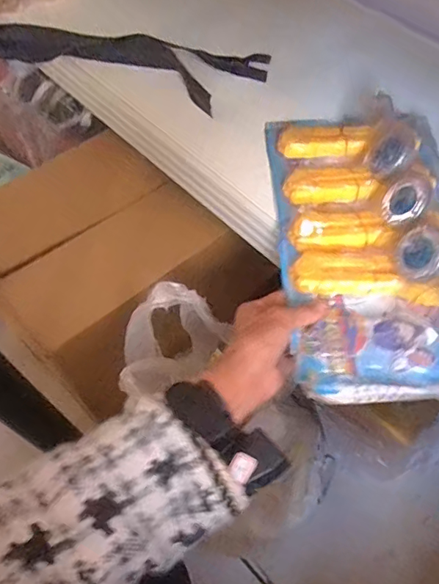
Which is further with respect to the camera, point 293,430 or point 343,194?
point 293,430

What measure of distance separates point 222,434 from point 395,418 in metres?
0.323

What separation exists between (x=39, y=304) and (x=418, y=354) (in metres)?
0.408

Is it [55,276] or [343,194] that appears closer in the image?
[343,194]

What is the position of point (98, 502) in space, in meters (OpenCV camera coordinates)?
(-0.074, 0.128, 0.291)

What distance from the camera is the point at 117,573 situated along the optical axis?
0.940ft

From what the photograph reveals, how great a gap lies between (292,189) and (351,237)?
0.082 metres

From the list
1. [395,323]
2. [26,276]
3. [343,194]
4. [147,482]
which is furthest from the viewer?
[26,276]

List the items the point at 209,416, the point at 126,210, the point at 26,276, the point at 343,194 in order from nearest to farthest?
1. the point at 209,416
2. the point at 343,194
3. the point at 26,276
4. the point at 126,210

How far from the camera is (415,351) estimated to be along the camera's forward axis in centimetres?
39.8

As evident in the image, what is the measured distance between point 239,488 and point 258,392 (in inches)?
2.93

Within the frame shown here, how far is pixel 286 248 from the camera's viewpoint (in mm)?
460

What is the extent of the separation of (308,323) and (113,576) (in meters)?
0.236

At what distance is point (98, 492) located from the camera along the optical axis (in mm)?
295

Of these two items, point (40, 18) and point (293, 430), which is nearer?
point (293, 430)

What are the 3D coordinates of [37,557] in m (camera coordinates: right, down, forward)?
(-0.103, 0.150, 0.268)

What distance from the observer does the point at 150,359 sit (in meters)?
0.428

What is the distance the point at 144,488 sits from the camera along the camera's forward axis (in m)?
0.308

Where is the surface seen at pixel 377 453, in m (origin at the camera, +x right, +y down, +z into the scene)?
(0.204, 0.207, 0.596)

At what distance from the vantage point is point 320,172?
1.650 feet

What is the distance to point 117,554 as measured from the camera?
284mm

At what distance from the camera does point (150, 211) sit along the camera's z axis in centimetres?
70.7

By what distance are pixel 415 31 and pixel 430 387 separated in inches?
19.34
